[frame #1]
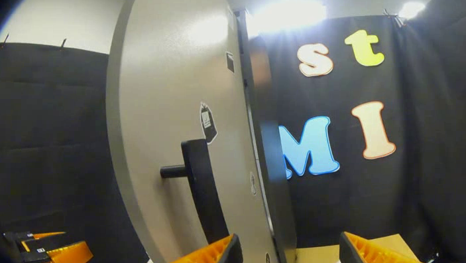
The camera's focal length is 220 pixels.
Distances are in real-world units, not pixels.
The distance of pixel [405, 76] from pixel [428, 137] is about 394 millimeters.
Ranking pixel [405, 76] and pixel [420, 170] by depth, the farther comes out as pixel [405, 76].
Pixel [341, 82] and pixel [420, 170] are 632 millimeters apart.
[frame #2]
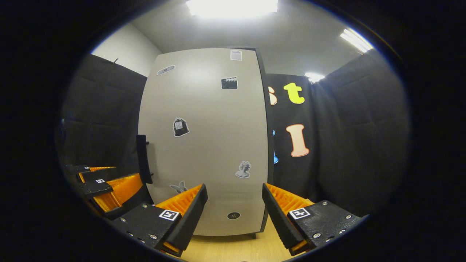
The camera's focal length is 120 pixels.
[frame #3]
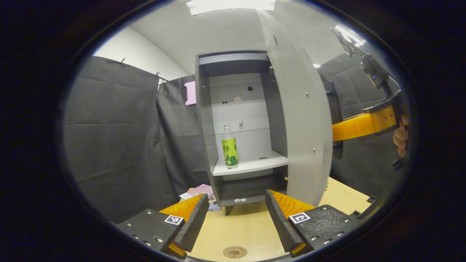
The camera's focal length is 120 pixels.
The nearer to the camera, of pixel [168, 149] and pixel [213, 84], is pixel [213, 84].
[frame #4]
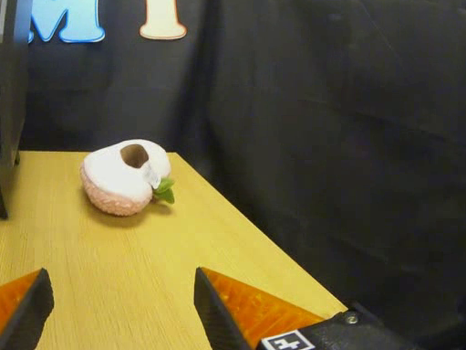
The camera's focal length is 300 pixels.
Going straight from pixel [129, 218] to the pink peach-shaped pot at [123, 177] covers 99 millimeters.
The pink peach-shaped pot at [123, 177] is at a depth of 445 millimeters.
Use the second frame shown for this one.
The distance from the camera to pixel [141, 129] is 268 millimeters.
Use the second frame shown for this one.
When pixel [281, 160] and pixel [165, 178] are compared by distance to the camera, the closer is pixel [165, 178].
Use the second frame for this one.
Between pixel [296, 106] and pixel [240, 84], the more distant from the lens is pixel [296, 106].
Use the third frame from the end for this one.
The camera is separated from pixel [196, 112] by 294 millimeters.
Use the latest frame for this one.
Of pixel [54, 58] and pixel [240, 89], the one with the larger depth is pixel [240, 89].
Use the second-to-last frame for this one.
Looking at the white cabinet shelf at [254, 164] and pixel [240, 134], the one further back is pixel [240, 134].
